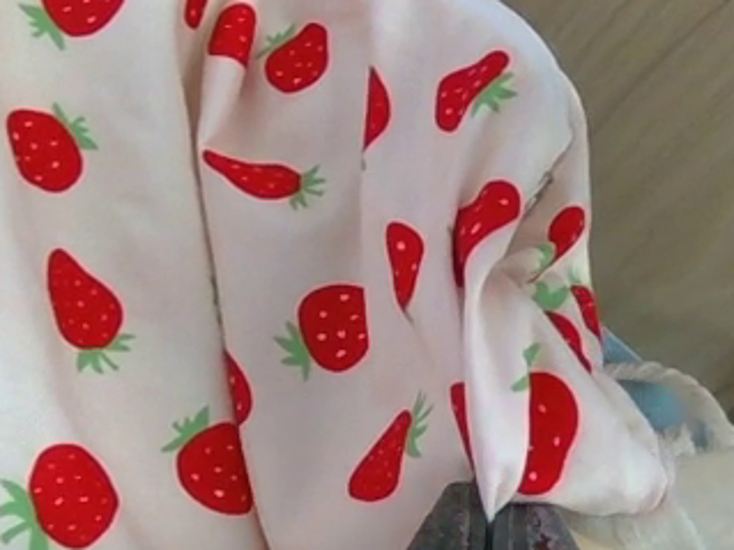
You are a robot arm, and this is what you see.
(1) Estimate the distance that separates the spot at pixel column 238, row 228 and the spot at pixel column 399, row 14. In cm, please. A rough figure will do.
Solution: 5 cm
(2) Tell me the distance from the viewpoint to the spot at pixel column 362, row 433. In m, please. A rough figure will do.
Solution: 0.17 m
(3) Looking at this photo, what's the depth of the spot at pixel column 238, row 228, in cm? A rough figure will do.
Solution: 20 cm
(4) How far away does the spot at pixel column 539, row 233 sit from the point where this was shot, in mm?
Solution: 152 mm
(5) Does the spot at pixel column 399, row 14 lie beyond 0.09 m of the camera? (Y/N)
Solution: Y
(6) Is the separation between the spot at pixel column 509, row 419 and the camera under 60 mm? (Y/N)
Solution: N
